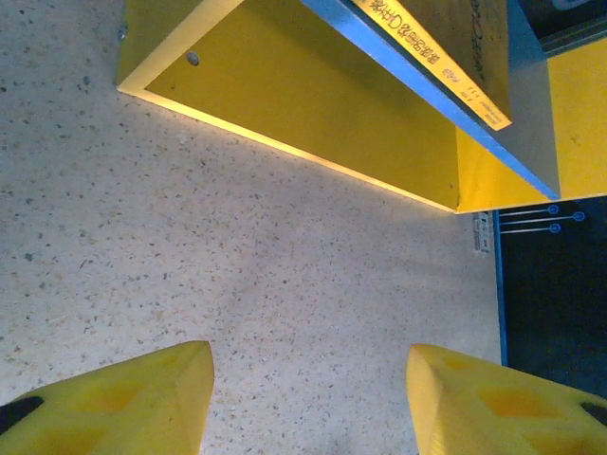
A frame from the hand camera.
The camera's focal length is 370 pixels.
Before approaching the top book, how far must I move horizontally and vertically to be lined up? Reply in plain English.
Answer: The move is 0.08 m right and 0.07 m up.
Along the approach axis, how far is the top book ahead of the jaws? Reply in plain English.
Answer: 0.16 m ahead.
